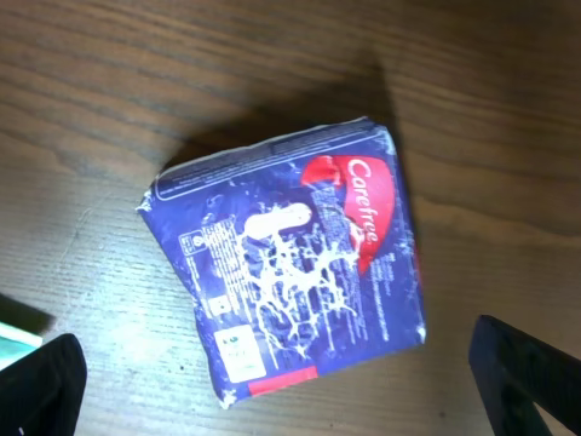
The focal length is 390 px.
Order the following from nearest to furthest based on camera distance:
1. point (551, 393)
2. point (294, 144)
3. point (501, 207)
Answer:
point (551, 393) → point (294, 144) → point (501, 207)

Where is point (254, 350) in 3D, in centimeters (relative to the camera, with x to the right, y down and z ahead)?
(-1.9, 6.9, 20.3)

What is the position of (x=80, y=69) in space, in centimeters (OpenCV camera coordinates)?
(-11.3, -8.0, 20.3)

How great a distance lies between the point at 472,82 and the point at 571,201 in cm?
11.3

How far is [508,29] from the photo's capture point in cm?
23.8

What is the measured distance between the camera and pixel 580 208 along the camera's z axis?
28.0 cm

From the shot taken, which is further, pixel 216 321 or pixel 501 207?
pixel 501 207

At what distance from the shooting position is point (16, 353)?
222mm

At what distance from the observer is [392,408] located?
30.0cm

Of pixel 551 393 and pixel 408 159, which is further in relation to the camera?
pixel 408 159

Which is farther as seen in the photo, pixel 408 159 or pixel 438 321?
pixel 438 321

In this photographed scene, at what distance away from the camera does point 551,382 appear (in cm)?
7.2

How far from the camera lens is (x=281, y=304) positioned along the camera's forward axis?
196 mm

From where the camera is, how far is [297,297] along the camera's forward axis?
0.642 ft

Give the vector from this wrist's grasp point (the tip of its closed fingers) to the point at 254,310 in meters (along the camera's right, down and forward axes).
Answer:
(-0.012, 0.012, 0.101)

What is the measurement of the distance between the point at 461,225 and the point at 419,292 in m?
0.082

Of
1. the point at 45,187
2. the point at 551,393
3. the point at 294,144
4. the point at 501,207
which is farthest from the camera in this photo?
the point at 501,207

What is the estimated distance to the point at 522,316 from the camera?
0.972ft

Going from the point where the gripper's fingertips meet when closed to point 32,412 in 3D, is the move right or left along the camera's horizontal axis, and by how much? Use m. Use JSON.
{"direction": "left", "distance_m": 0.045}

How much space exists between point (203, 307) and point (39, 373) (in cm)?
11.8

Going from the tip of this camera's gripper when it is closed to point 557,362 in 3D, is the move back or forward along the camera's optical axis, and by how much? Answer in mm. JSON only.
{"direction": "back", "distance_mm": 22}

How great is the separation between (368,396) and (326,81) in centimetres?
22.3

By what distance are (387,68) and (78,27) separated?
0.565 feet

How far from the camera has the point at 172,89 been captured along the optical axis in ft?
0.702

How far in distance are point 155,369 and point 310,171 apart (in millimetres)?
177

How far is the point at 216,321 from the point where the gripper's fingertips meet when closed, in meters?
0.107

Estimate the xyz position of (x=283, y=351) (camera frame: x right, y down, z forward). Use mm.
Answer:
(-4, 69, 204)
